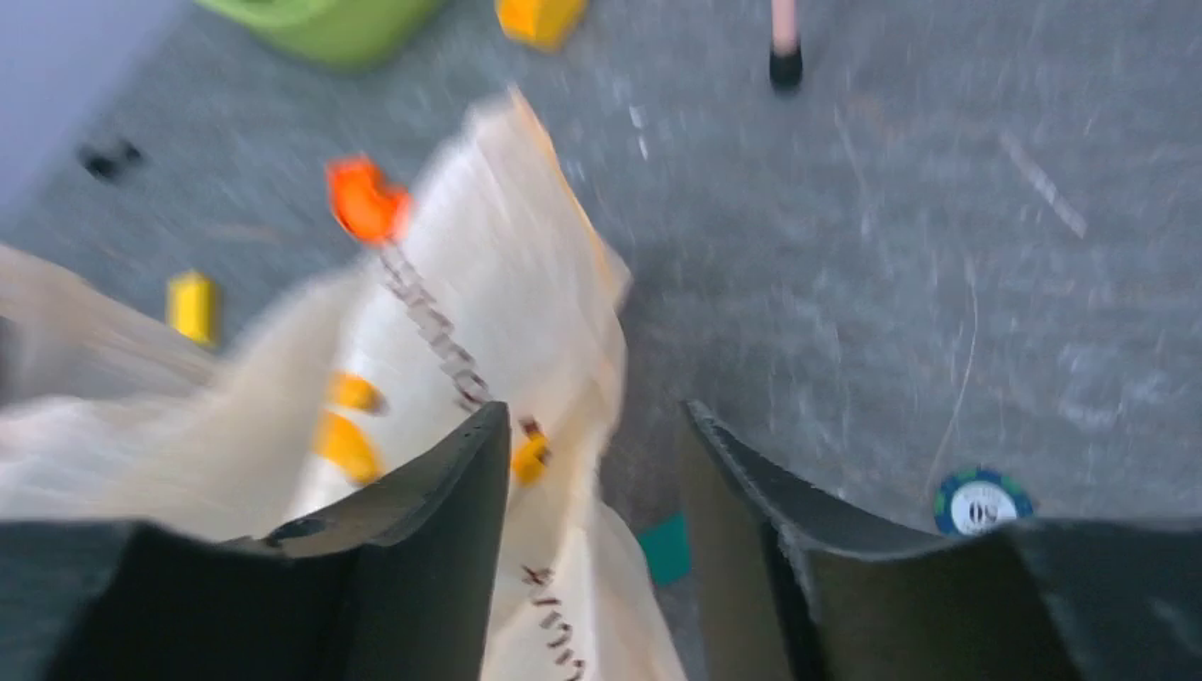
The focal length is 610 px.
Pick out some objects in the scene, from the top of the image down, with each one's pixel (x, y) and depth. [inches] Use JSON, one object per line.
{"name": "black plastic part", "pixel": [785, 68], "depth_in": 14.3}
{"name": "black plastic part", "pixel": [104, 168], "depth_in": 20.3}
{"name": "orange plastic object", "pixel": [372, 210], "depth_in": 16.3}
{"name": "yellow block", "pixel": [192, 305], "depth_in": 16.8}
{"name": "teal plastic piece", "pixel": [665, 548], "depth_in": 11.9}

